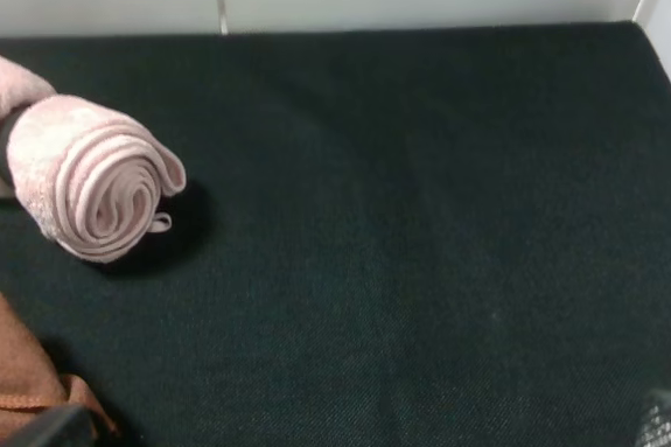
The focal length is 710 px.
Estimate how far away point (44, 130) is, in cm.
42.3
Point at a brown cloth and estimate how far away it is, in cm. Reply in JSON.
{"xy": [14, 381], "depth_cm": 35.3}
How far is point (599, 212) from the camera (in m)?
0.514
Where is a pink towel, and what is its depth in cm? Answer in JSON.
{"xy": [92, 174], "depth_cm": 41.4}
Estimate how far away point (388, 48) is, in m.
0.620
